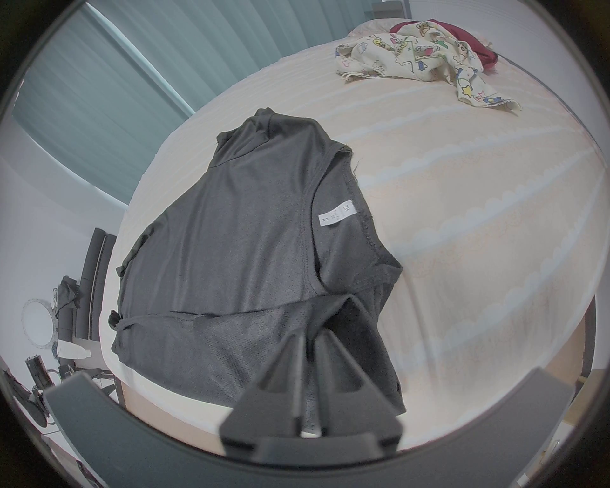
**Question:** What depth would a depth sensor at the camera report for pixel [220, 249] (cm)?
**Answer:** Close to 18.2 cm.

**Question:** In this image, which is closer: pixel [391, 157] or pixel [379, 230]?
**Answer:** Pixel [379, 230], I think.

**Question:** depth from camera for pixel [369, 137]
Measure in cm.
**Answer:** The camera is 17.1 cm from pixel [369, 137].

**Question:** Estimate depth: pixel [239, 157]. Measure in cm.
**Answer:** It's roughly 24.0 cm from the lens.

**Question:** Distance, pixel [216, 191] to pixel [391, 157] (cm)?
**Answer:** Close to 24.6 cm.

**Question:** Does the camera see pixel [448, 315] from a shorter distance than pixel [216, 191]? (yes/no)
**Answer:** yes

